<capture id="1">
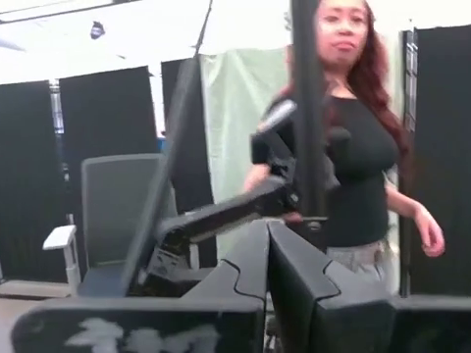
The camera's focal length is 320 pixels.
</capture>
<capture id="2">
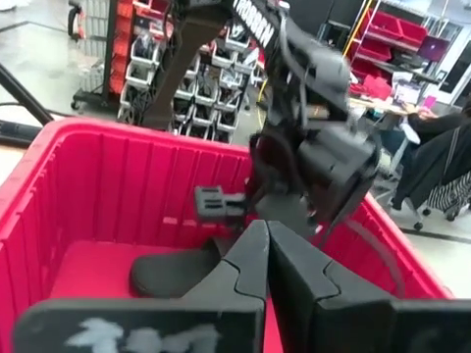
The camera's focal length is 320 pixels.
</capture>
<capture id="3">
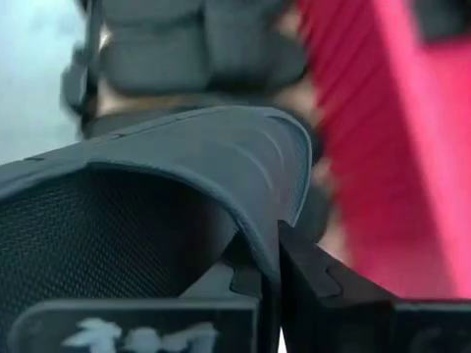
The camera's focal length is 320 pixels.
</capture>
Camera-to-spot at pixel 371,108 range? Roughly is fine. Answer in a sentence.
From where the picture was taken, the spot at pixel 371,108 is about 1 foot away.
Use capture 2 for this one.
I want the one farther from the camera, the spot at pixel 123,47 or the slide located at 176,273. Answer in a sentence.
Between the slide located at 176,273 and the spot at pixel 123,47, the one that lies farther from the camera is the spot at pixel 123,47.
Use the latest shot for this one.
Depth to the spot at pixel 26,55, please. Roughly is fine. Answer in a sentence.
Looking through the camera, the spot at pixel 26,55 is about 4 feet away.
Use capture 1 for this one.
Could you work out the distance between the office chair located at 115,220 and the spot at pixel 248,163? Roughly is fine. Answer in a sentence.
The segment joining the office chair located at 115,220 and the spot at pixel 248,163 has a length of 3 feet.
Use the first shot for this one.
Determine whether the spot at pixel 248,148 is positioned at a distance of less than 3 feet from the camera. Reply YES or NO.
NO
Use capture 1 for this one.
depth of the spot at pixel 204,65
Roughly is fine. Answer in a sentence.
From where the picture was taken, the spot at pixel 204,65 is about 7 feet away.
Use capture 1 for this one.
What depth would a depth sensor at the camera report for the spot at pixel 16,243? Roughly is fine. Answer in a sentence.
From where the picture was taken, the spot at pixel 16,243 is about 10 feet away.
